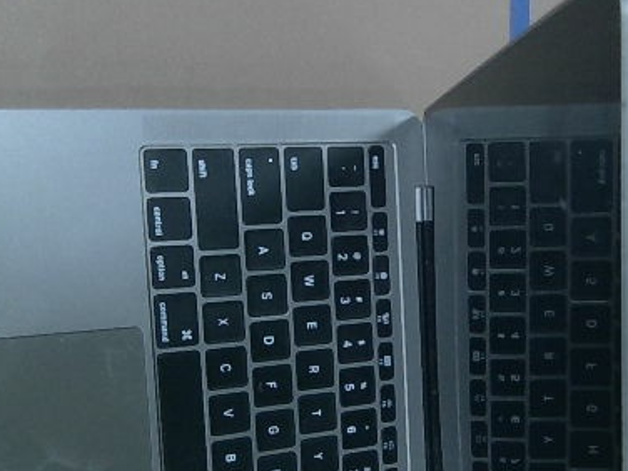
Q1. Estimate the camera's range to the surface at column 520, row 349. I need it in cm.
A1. approx. 34.3 cm

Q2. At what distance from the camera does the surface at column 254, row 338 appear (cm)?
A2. approx. 34.2 cm

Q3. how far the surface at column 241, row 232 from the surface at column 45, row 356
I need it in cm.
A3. approx. 9.4 cm

